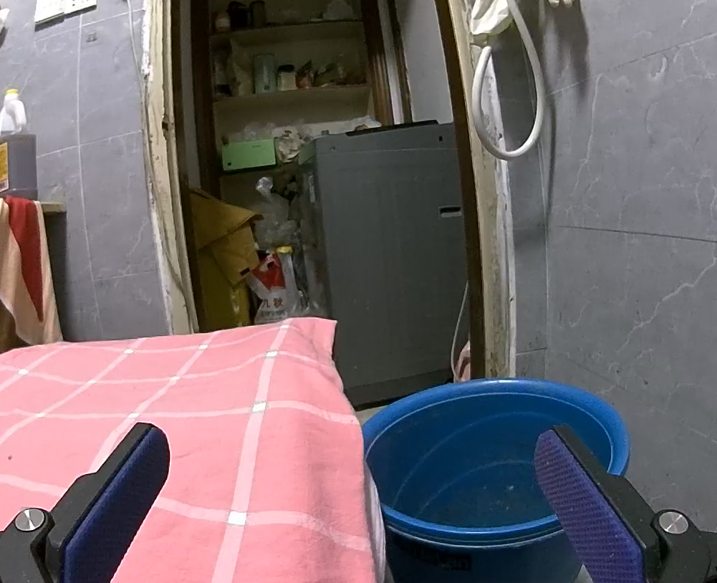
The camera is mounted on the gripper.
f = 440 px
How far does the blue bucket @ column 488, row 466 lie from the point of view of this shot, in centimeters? 51.0 cm
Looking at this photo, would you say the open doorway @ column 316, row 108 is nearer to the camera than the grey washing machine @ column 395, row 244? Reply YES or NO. NO
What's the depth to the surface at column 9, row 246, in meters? 0.554 m
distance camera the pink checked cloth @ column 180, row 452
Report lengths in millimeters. 261 mm
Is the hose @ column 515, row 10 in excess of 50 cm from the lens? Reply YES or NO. YES
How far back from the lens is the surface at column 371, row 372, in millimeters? 1345 mm
